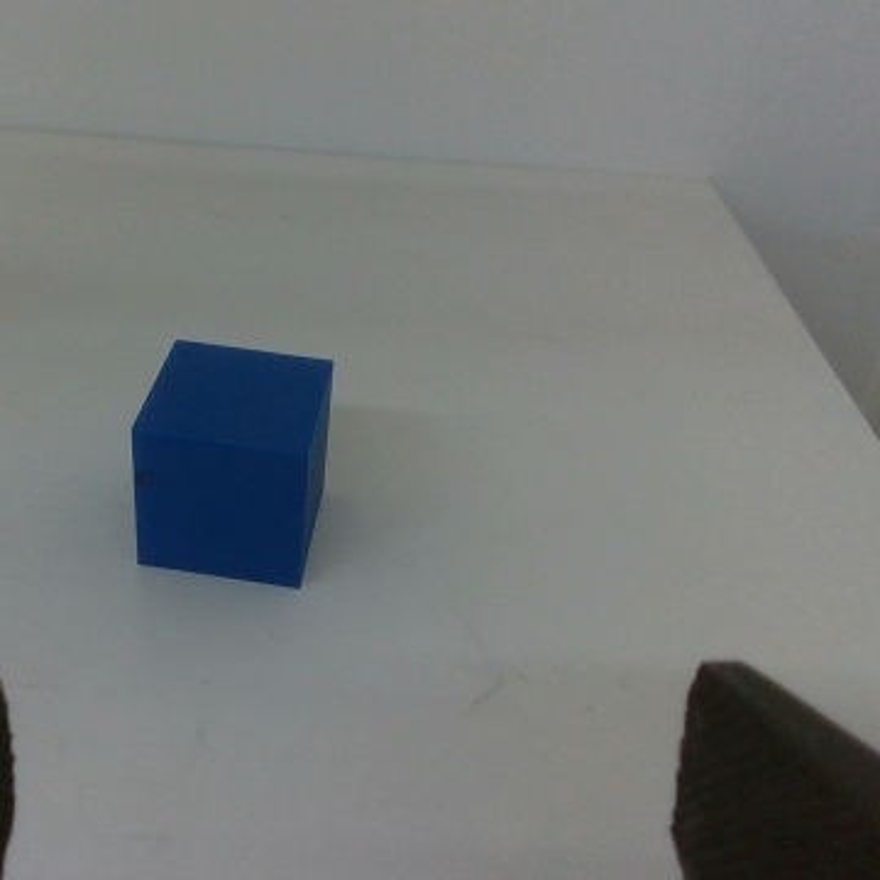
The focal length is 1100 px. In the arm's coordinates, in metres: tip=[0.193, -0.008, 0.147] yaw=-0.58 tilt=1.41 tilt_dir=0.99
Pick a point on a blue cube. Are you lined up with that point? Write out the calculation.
Blue cube: at (228, 460)
Where the gripper would land if lowered straight down: below the image
Offset right in the image ~ -0.022 m
Offset up in the image ~ 0.172 m
Image right, in the arm's axes = (cos(yaw), sin(yaw)) = (cos(-0.58), sin(-0.58)) = (0.836, -0.548)
Image up, in the arm's axes = (-sin(yaw), cos(yaw)) = (0.548, 0.836)
Move = offset right * image right + offset up * image up = -0.022 * (0.836, -0.548) + 0.172 * (0.548, 0.836) = (0.076, 0.156) m
Target = tip + move = (0.193, -0.008) + (0.076, 0.156) = (0.269, 0.148) m
Distance to move = sqrt(0.076**2 + 0.156**2) = 0.174 m
Lined up (within 0.02 m)? 0.174 >= 0.02, so no
